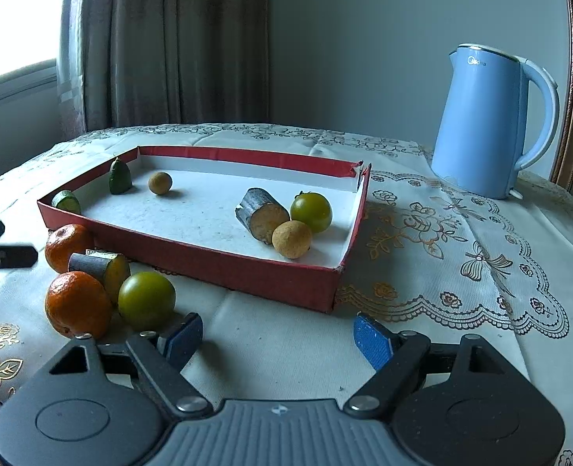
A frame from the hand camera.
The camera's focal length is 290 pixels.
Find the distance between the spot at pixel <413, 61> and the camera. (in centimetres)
91
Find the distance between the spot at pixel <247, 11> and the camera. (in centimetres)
104
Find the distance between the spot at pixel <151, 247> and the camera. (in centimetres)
19
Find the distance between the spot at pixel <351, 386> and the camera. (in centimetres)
14
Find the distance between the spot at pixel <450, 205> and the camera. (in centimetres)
33
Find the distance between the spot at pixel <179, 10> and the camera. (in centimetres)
78
